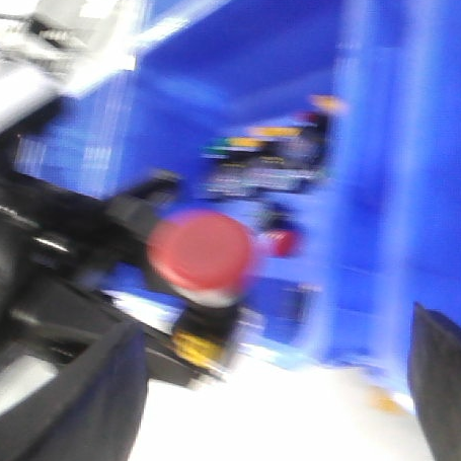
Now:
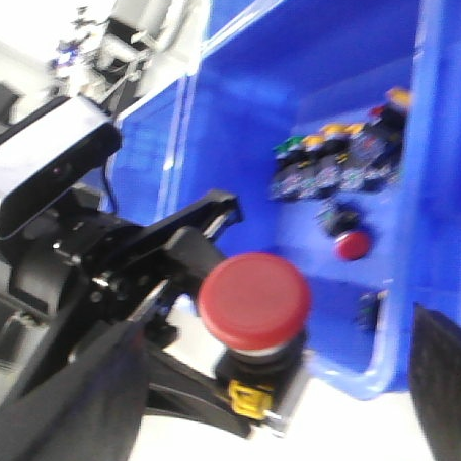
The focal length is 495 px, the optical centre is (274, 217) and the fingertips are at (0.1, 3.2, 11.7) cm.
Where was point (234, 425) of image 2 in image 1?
[177, 375]
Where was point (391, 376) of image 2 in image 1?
[316, 345]
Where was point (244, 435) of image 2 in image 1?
[185, 384]
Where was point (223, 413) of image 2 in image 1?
[168, 361]
